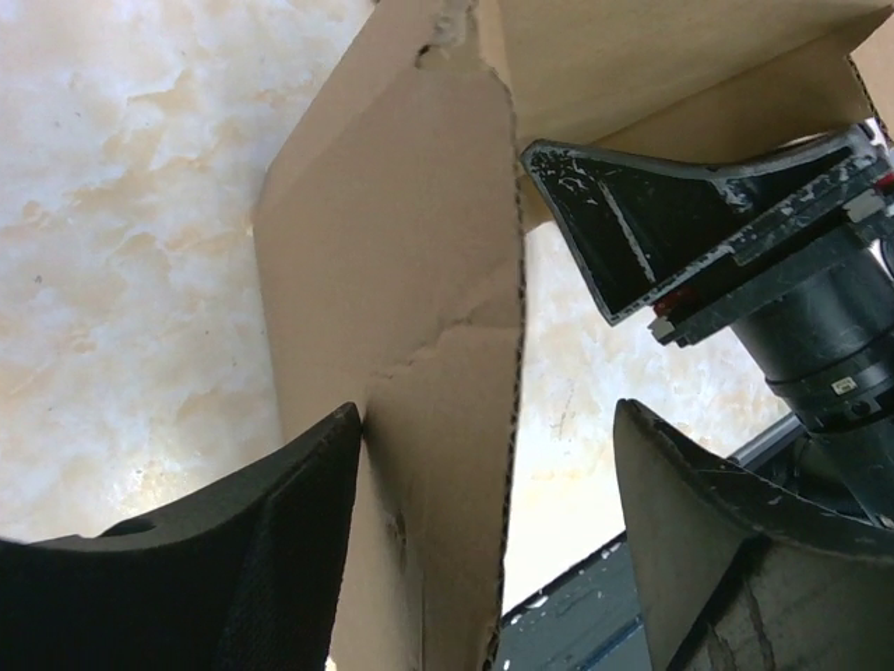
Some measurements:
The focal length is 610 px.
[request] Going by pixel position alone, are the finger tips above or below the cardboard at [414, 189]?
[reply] Below.
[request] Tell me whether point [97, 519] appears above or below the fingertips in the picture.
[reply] Below.
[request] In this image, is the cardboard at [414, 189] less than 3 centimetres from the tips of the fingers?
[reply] No.
